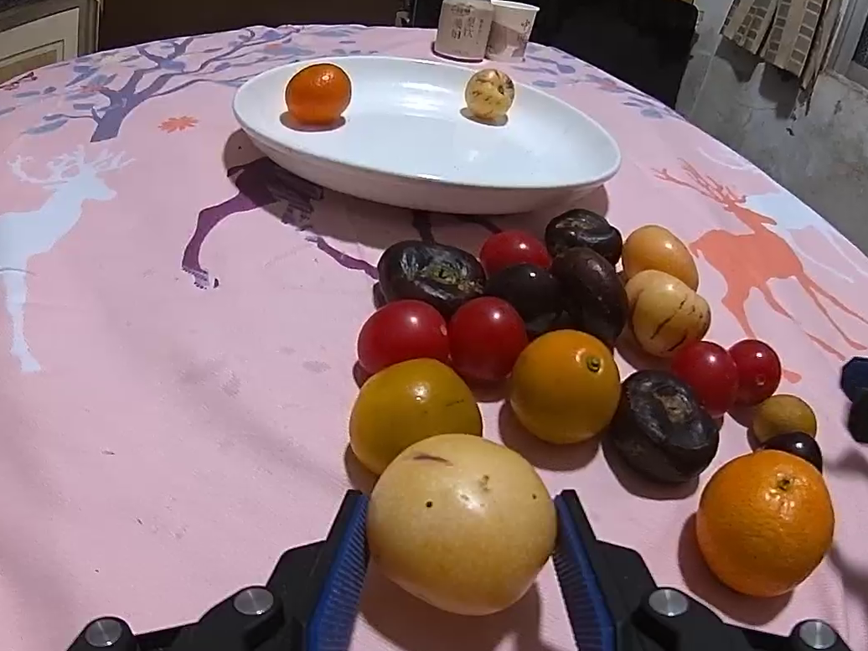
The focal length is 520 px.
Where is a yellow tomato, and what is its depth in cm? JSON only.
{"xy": [415, 413], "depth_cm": 13.6}
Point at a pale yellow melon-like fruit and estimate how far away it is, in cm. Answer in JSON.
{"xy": [462, 521], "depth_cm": 10.0}
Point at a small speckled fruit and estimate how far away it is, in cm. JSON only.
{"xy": [490, 94], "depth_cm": 35.5}
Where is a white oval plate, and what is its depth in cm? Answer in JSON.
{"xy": [426, 147], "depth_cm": 31.8}
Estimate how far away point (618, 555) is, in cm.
9.2
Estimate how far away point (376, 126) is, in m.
0.333
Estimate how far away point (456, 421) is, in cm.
14.0
